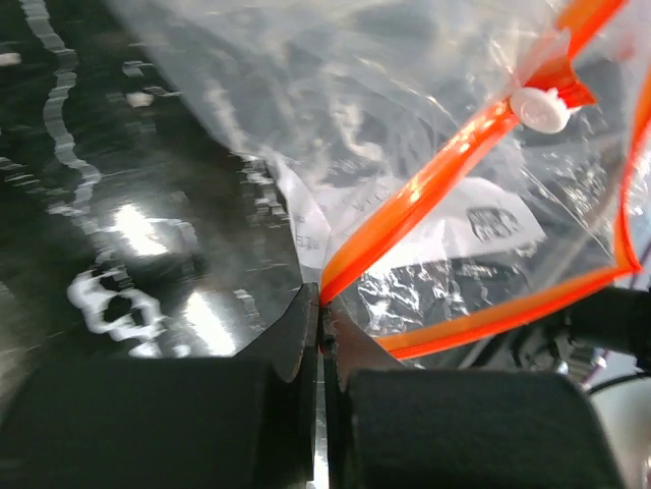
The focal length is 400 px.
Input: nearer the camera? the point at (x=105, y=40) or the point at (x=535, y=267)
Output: point at (x=105, y=40)
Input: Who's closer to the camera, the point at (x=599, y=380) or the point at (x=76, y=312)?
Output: point at (x=76, y=312)
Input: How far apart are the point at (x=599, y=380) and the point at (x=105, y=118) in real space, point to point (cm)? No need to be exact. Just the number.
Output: 55
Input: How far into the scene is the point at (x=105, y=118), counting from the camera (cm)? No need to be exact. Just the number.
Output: 18
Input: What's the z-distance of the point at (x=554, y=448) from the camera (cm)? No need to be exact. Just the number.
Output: 3
